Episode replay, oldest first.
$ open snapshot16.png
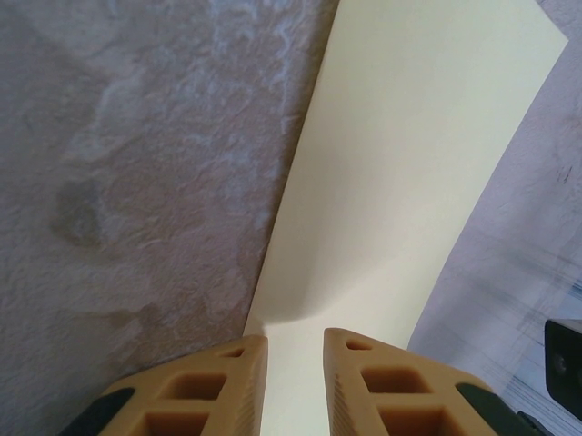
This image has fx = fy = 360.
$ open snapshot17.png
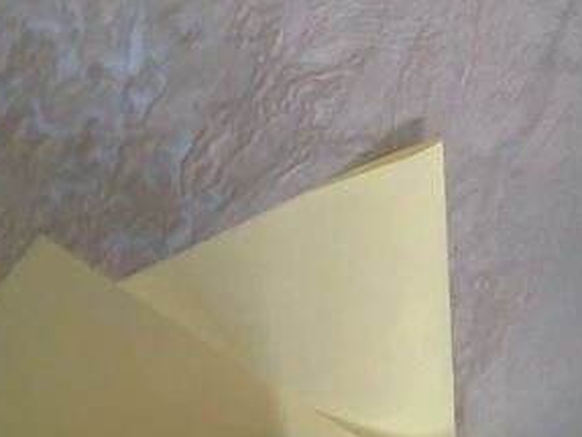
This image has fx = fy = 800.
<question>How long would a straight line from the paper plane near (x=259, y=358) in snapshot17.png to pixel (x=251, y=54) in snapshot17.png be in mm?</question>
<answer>approx 33 mm</answer>
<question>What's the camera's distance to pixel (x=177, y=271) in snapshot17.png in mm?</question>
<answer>It's roughly 79 mm from the lens.</answer>
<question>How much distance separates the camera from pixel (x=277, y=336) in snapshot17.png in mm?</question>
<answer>Looks like 90 mm.</answer>
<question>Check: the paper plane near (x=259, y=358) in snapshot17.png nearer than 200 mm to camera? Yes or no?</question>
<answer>Yes.</answer>
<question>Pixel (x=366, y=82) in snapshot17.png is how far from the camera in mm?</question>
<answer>Approximately 95 mm.</answer>
